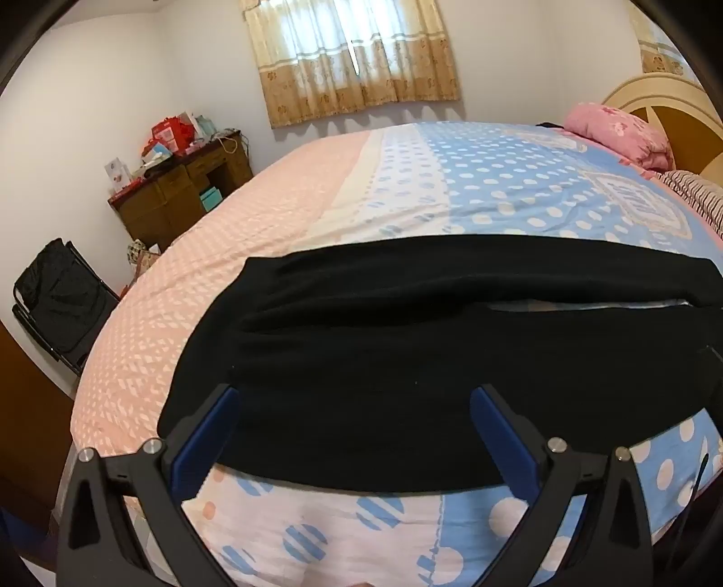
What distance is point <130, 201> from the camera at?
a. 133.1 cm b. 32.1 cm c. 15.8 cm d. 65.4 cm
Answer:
a.
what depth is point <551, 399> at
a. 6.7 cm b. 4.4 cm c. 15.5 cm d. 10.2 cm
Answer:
c.
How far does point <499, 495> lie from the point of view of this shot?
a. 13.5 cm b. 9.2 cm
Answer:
a.
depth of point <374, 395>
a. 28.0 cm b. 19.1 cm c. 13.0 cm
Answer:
b.
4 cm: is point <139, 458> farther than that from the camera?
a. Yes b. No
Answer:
a.
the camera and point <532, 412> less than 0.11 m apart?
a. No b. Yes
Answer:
a.
